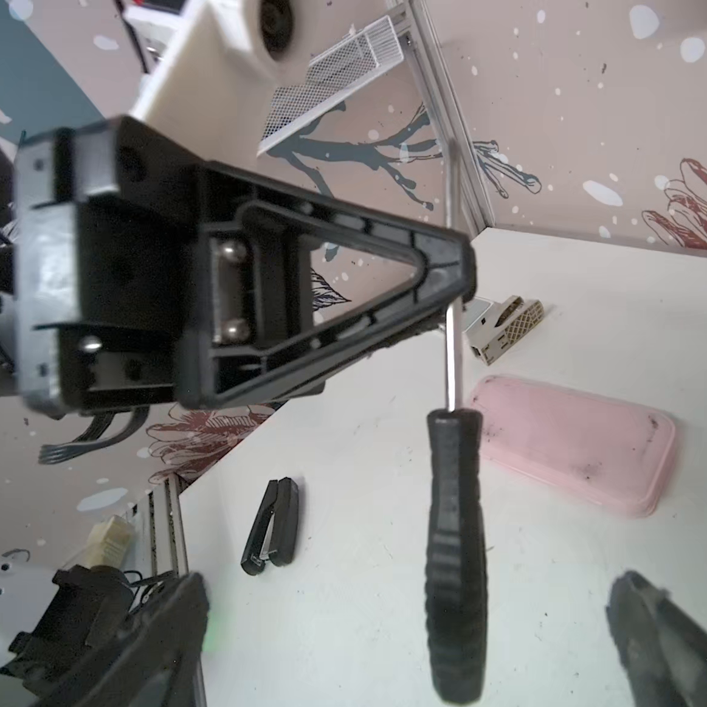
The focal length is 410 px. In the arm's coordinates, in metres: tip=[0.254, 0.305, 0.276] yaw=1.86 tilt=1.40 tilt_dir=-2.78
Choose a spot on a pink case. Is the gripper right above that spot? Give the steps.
Pink case: at (592, 444)
Spot straight below the gripper: (438, 630)
Offset right in the picture ≈ 0.083 m
Offset up in the picture ≈ 0.198 m
Picture right, in the arm's axes = (cos(yaw), sin(yaw)) = (cos(1.86), sin(1.86)) = (-0.285, 0.958)
Picture up, in the arm's axes = (-sin(yaw), cos(yaw)) = (-0.958, -0.285)
Move = offset right × picture right + offset up × picture up = 0.083 × (-0.285, 0.958) + 0.198 × (-0.958, -0.285) = (-0.213, 0.023) m
Goal = tip + move = (0.254, 0.305) + (-0.213, 0.023) = (0.041, 0.328) m
Distance to move = √((-0.213)² + 0.023²) = 0.214 m
Lined up (within 0.02 m)? 0.214 ≥ 0.02, so no
